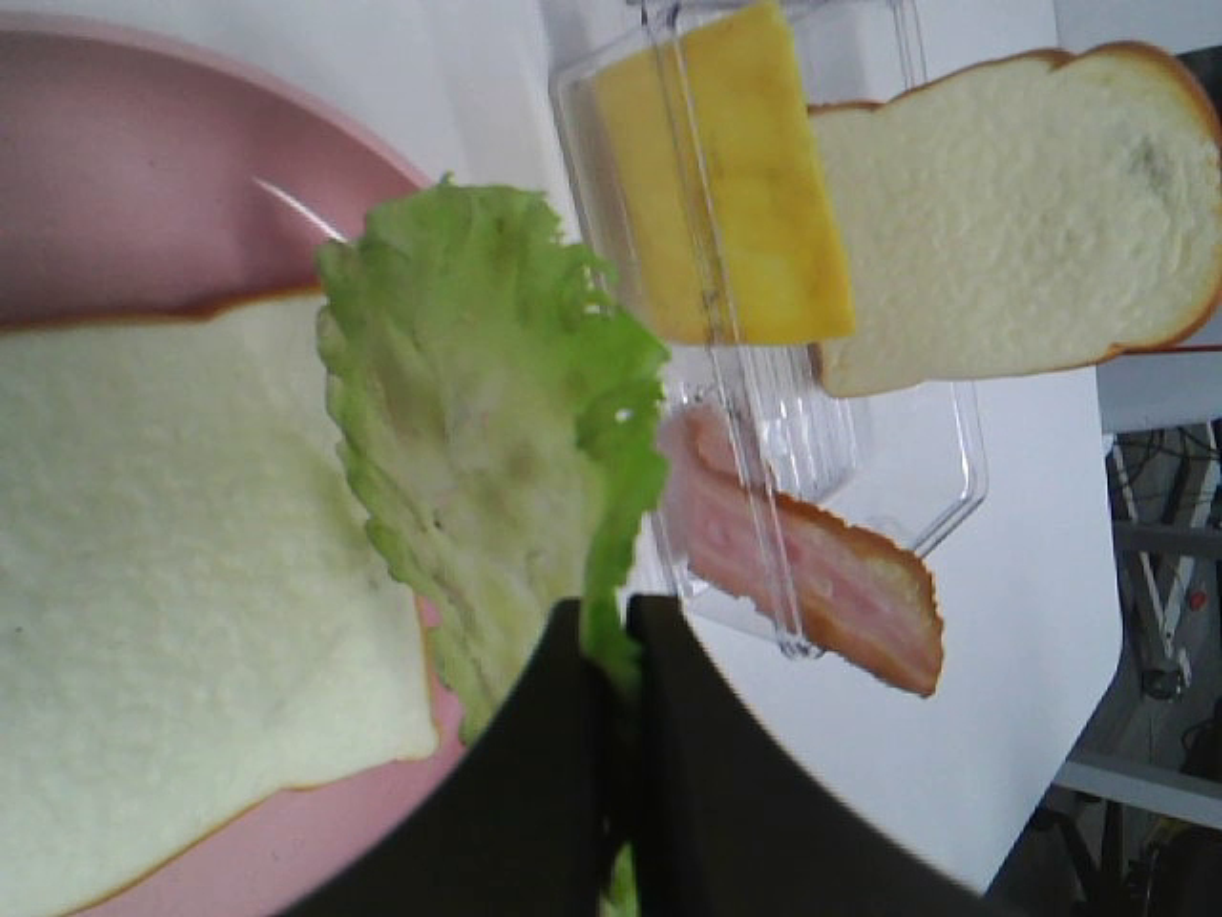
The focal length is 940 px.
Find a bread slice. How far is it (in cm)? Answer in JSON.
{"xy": [1028, 205], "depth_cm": 29.7}
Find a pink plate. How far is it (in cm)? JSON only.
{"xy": [138, 138], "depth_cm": 17.8}
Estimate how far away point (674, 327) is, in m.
0.269
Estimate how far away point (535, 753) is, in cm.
8.2
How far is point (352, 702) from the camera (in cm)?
19.7
